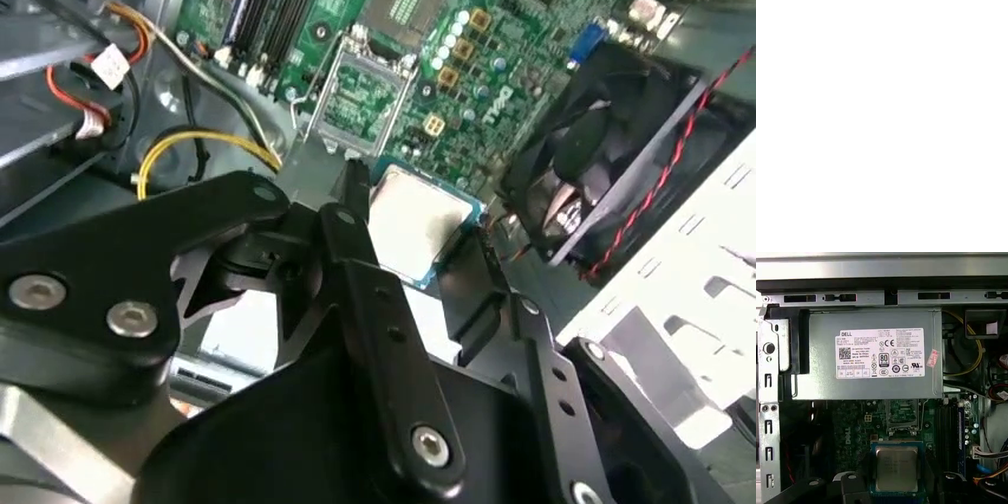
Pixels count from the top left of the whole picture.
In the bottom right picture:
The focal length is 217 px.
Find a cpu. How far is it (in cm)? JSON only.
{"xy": [896, 466], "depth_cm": 14.9}
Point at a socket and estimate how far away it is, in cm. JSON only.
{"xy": [902, 418], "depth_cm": 33.2}
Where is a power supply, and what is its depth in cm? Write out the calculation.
Location: (869, 356)
Opposite edges: (809, 354), (941, 352)
Apparent size = sqrt((941 - 809)^2 + (354 - 352)^2) = 132 px
True size ≈ 11.5 cm
Distance = focal length * true size / apparent size = 217 * 11.5 / 132 = 18.9 cm
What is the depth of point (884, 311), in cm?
18.9
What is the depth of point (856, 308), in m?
0.187
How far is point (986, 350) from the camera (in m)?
0.336
